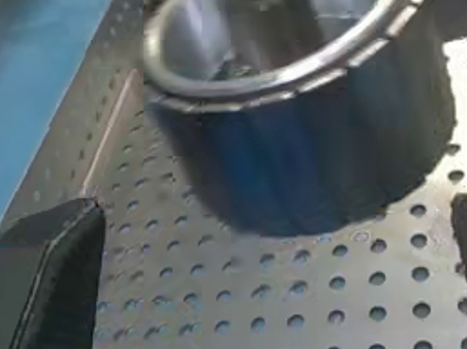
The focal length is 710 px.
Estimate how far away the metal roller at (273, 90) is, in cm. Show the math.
Actual span ≈ 3.7 cm
Edges: (153, 113), (442, 58)
Apparent span = √((442 − 153)² + (113 − 58)²) = 294 px
Depth = focal length × actual span ÷ apparent span = 710 × 3.7 ÷ 294 = 8.9 cm
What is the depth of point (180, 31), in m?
0.104
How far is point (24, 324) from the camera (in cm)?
7.1
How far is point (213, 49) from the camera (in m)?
0.105
